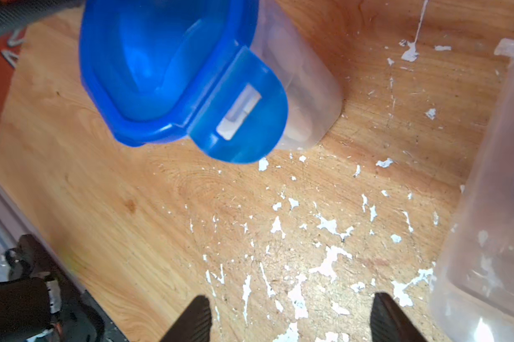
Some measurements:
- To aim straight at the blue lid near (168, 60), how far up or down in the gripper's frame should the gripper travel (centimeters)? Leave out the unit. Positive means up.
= +7.0
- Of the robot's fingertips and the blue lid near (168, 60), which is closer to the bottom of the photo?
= the robot's fingertips
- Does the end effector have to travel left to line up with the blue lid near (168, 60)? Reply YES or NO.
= YES
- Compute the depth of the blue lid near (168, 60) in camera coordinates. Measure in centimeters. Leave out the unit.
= 9.8
